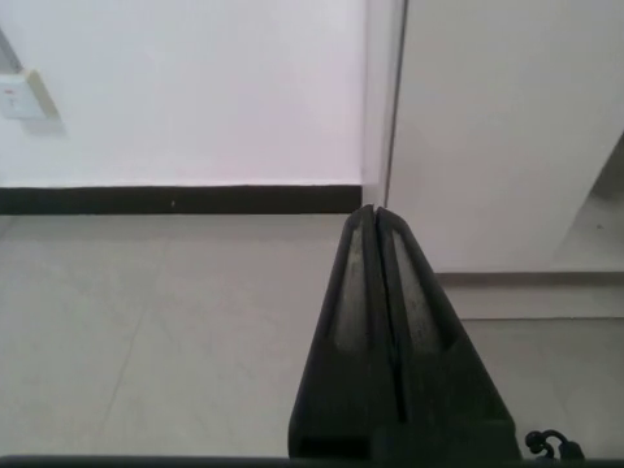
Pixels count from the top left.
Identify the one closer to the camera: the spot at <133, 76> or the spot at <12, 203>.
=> the spot at <133, 76>
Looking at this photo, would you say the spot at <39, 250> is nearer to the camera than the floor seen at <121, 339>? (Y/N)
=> N
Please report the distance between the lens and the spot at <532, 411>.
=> roughly 21.5 in
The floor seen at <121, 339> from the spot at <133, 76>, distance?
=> roughly 15.5 in
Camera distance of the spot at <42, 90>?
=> roughly 25.8 in
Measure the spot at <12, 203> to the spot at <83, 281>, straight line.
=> roughly 9.2 in
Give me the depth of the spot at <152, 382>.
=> roughly 23.5 in
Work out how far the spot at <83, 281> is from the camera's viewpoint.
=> roughly 28.5 in
